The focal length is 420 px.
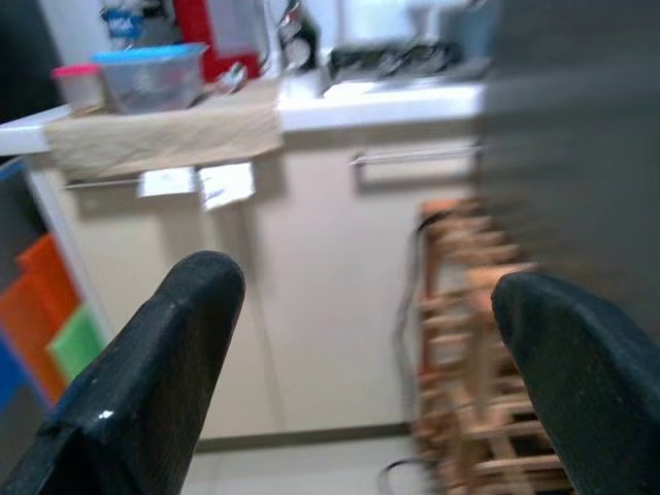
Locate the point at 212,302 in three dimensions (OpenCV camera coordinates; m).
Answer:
(-0.024, 0.011, 0.085)

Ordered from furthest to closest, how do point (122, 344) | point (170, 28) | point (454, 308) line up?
point (170, 28)
point (454, 308)
point (122, 344)

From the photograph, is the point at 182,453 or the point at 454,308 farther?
the point at 454,308

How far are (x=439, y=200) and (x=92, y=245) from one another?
56.9 cm

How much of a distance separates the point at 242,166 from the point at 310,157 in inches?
3.96

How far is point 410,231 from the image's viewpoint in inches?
27.38

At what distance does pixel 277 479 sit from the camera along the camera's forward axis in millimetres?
921

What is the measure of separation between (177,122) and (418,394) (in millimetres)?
688

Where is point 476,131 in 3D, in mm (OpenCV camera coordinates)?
(211, -169, 613)

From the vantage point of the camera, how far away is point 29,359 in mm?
671

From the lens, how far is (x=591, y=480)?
7.1 cm

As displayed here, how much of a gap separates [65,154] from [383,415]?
76.6cm

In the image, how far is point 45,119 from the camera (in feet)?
2.095

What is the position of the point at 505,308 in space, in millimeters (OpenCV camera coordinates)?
(41, 14, 100)

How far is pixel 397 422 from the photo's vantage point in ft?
3.061

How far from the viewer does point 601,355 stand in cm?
6.7

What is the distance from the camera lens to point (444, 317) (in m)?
0.723

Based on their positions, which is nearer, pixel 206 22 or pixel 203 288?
pixel 203 288

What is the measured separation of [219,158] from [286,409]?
56.3 cm

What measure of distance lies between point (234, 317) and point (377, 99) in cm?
54.4

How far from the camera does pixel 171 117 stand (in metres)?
0.588

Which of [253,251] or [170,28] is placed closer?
[253,251]

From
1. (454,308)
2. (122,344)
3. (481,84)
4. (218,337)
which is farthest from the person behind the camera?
(454,308)
